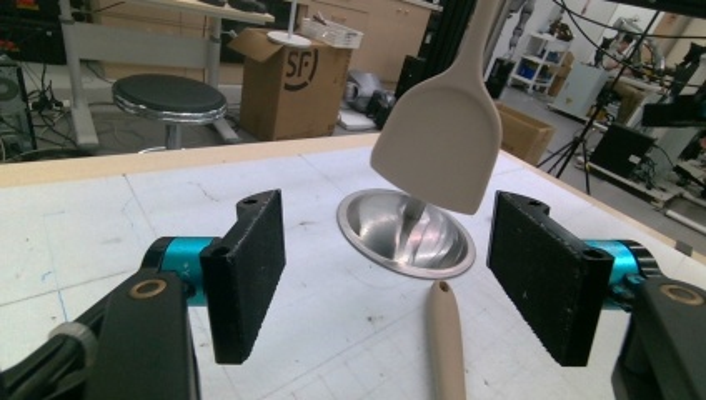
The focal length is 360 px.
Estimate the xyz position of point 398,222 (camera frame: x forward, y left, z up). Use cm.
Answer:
(37.8, -4.7, -2.4)

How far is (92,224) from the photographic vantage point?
0.283 m

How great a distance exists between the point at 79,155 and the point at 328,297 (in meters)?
1.570

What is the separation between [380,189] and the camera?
43.4cm

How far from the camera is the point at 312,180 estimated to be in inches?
16.65

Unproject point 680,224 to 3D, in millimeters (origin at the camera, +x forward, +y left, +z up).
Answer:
(2390, -2178, -162)

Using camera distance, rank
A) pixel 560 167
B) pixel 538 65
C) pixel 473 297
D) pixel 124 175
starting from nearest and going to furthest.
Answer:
1. pixel 473 297
2. pixel 124 175
3. pixel 560 167
4. pixel 538 65

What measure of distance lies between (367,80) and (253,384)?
2.574m

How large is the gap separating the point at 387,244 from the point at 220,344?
10.98 inches

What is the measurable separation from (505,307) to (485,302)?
0.019m

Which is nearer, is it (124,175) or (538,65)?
(124,175)

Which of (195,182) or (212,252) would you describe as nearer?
(212,252)

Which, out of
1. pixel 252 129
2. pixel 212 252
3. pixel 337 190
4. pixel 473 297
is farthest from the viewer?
pixel 252 129

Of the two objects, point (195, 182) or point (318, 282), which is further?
point (195, 182)

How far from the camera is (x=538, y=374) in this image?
264 mm

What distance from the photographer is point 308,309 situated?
0.264m

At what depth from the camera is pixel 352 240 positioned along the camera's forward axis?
0.340 metres

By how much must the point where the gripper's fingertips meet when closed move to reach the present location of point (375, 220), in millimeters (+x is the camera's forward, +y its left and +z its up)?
(260, -13, -14)

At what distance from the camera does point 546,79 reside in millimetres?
4505

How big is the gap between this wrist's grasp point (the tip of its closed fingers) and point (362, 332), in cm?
16.9

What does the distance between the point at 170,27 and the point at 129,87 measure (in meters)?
1.037

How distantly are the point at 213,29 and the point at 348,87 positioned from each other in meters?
1.040

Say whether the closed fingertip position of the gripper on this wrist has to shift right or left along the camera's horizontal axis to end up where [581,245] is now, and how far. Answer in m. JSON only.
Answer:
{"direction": "right", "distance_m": 0.035}

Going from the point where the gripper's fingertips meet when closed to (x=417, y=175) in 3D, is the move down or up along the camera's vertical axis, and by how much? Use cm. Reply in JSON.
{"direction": "up", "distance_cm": 2.7}

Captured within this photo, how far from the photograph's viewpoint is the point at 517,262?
0.089 m

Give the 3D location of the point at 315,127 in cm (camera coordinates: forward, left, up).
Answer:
(207.1, 21.6, 41.3)

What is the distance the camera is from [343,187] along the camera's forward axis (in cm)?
42.8
